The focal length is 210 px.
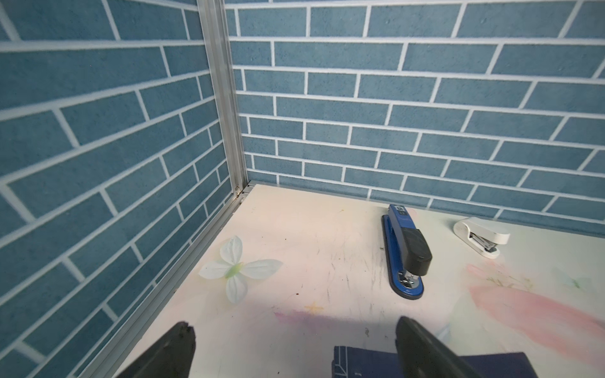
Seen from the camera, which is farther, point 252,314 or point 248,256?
point 248,256

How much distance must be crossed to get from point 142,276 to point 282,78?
1.282ft

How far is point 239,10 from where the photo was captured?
0.378 meters

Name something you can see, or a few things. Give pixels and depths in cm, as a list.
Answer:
- small white stapler (481,236): 33.0 cm

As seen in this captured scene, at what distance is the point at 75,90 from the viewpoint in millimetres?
206

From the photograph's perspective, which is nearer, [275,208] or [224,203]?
[275,208]

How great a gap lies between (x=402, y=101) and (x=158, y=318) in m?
0.471

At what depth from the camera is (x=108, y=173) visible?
0.800ft

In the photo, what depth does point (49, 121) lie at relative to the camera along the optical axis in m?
0.189

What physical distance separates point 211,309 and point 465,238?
0.394 m

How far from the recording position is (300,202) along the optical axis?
1.417ft

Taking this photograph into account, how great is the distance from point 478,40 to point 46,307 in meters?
0.606

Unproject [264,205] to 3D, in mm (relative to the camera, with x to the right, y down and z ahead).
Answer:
(-77, 33, 421)

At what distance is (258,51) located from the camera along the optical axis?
1.318 ft

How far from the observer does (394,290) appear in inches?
11.00

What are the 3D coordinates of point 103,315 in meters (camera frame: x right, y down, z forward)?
(-0.253, 0.150, 0.252)

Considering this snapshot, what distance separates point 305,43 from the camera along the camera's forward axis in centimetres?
37.8

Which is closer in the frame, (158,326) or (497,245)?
(158,326)
